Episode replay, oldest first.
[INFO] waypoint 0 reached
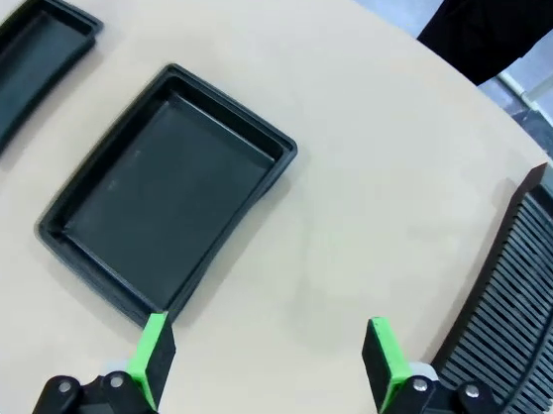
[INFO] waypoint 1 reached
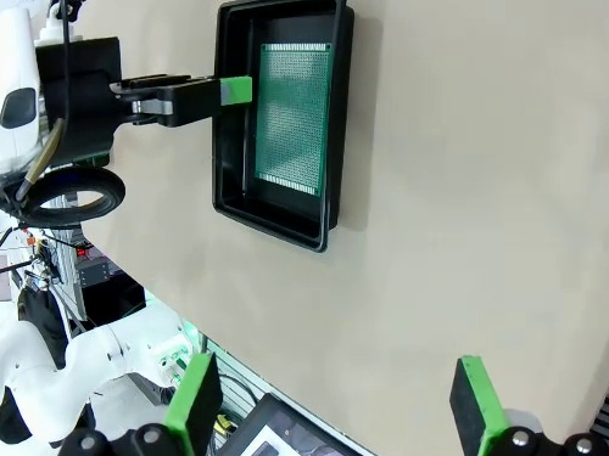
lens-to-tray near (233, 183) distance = 39.8cm
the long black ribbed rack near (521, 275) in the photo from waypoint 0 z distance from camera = 29.1cm
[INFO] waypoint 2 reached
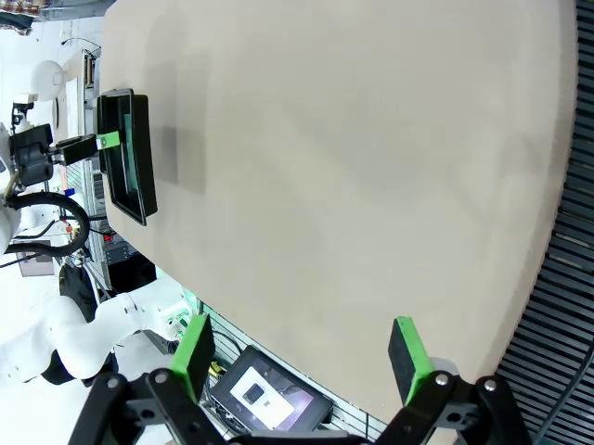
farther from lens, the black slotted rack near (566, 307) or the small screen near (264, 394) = the small screen
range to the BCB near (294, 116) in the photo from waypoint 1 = 34.9cm
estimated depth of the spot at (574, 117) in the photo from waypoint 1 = 19.9cm
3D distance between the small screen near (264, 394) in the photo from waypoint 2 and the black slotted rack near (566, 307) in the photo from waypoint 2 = 60.2cm
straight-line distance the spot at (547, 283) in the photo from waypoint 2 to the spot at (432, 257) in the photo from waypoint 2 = 10.0cm
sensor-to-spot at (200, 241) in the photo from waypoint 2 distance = 49.7cm
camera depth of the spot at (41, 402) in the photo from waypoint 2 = 200.9cm
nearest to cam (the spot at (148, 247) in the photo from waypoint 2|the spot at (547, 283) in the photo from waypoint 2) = the spot at (547, 283) in the photo from waypoint 2
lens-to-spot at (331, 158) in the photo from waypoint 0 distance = 31.5cm
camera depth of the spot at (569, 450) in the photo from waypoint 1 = 7.7cm
